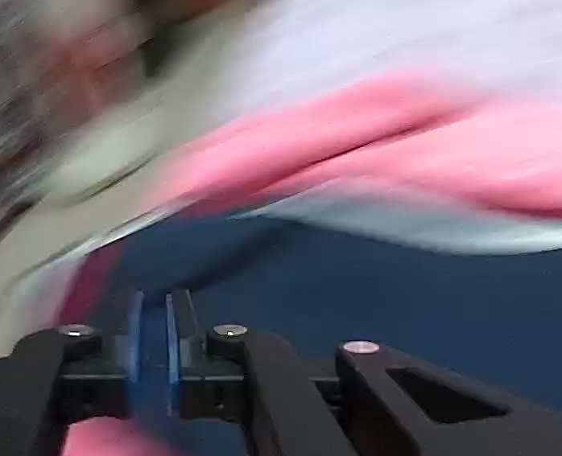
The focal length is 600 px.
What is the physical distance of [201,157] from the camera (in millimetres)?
312

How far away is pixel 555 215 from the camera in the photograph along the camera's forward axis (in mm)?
276

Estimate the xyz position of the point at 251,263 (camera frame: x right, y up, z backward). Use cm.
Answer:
(-1.2, -1.4, -24.4)

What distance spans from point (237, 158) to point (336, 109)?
0.217ft

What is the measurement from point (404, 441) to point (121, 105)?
1.525m

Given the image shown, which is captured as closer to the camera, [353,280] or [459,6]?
[353,280]

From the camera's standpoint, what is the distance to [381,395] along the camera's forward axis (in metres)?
0.083

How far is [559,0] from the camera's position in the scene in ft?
1.605

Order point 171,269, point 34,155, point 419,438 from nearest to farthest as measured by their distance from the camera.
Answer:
point 419,438, point 171,269, point 34,155

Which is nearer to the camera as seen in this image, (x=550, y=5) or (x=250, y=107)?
(x=250, y=107)

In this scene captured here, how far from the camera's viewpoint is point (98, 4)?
4.542 feet

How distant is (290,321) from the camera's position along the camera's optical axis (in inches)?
8.91

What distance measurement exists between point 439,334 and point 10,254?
1.099 meters

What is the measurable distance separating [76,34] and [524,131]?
49.25 inches

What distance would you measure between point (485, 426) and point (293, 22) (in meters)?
0.481

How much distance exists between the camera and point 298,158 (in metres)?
0.312

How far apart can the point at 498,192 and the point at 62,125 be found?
1235 millimetres

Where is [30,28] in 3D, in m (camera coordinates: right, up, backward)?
(-0.552, 0.445, -1.208)

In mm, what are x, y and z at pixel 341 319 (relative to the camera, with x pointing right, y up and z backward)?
(24, -35, -226)

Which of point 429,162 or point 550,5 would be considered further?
point 550,5

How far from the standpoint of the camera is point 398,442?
0.075 m

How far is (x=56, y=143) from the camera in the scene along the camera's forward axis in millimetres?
1335

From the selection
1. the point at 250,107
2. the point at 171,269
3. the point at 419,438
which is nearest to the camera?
the point at 419,438
